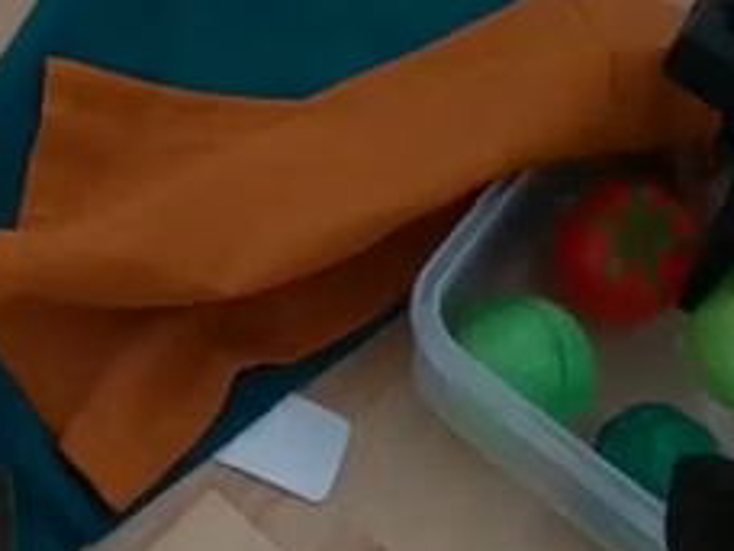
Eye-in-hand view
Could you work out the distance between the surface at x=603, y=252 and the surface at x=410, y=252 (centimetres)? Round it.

approx. 7 cm

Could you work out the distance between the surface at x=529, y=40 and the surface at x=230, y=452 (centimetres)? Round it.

approx. 19 cm

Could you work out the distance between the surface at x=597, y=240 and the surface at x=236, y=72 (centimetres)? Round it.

approx. 16 cm

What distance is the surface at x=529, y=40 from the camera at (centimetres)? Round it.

approx. 41 cm

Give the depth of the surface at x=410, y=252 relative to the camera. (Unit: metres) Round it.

approx. 0.40 m

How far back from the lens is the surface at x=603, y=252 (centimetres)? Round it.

approx. 39 cm

